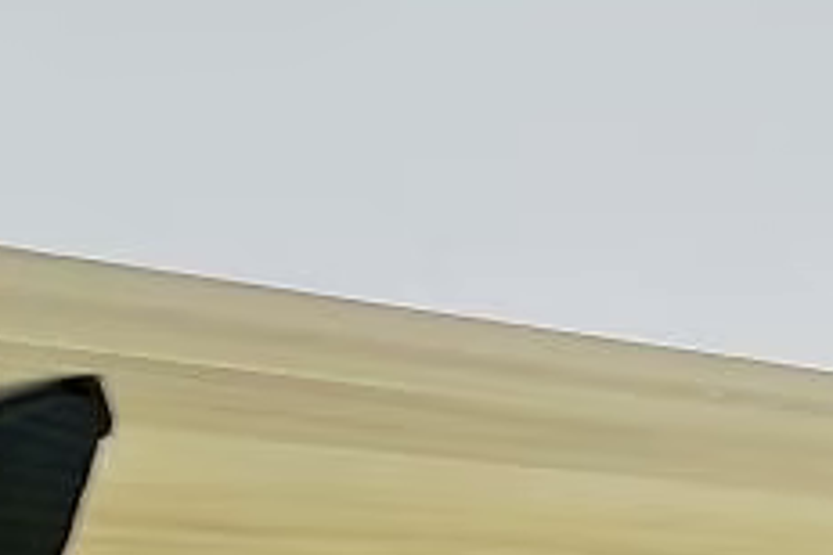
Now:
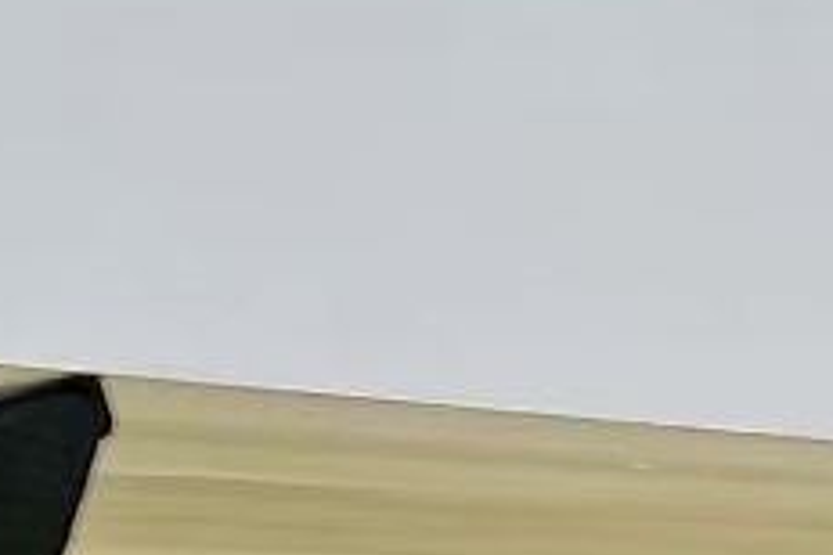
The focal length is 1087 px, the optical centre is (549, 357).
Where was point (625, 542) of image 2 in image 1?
[684, 464]
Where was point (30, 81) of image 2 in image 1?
out of view
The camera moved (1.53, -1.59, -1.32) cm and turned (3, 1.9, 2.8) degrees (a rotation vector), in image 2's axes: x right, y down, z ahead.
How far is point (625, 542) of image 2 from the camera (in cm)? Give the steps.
Match in image 1: (684, 464)
Lens distortion: small
With the camera's turn undone = (684, 464) rotated by (-3, -1.9, -2.8) degrees = (655, 515)
Parallax in x = 655 - 625 = 30 px
Pixels from centre = 655 - 549 = 106 px
Depth = (focal length * move right - pixels from centre * move ahead) / parallax = (1087 * 1.53 - 106 * (-1.32)) / 30 = (1663.11 - (-139.92)) / 30 = 1803.03 / 30 = 60.1 cm
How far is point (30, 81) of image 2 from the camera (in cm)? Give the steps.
Match in image 1: out of view, so can't triangulate
Depth: about 59.2 cm
